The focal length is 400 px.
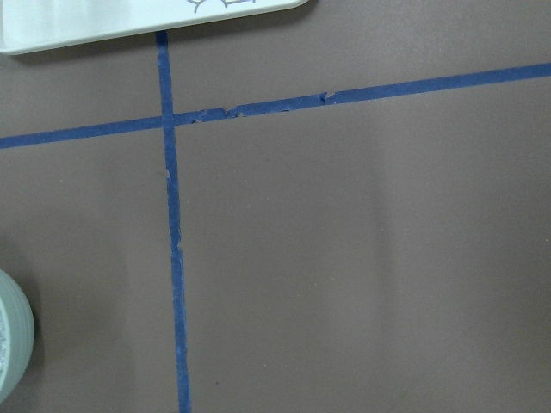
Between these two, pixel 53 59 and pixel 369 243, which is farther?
pixel 53 59

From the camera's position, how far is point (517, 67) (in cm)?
29.8

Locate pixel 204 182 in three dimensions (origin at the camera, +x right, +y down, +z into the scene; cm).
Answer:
(-5.9, -1.8, 32.5)

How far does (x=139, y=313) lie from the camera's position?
325 mm

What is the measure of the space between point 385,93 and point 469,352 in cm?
20.3

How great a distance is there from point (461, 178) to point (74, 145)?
31.7cm

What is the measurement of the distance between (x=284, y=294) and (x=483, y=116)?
0.664 feet

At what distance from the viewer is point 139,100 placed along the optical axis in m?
0.338

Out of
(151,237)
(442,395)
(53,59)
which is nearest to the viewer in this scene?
(442,395)

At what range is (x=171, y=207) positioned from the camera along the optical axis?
1.074 feet

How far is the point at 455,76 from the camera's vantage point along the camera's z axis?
304mm

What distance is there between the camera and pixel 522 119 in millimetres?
295

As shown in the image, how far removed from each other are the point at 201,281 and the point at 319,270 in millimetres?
95

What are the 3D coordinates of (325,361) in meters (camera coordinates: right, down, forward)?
(0.037, 0.119, 0.303)

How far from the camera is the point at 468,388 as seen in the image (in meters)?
0.287

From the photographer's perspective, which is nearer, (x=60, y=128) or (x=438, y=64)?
(x=438, y=64)

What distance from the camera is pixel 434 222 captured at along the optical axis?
299 millimetres

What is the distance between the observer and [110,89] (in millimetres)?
342

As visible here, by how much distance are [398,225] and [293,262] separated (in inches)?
3.35

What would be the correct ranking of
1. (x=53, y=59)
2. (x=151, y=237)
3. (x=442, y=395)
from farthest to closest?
(x=53, y=59) → (x=151, y=237) → (x=442, y=395)

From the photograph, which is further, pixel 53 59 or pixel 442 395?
pixel 53 59

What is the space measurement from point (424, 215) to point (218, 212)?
16.0 centimetres

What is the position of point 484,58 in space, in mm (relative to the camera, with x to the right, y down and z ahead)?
(158, -112, 302)
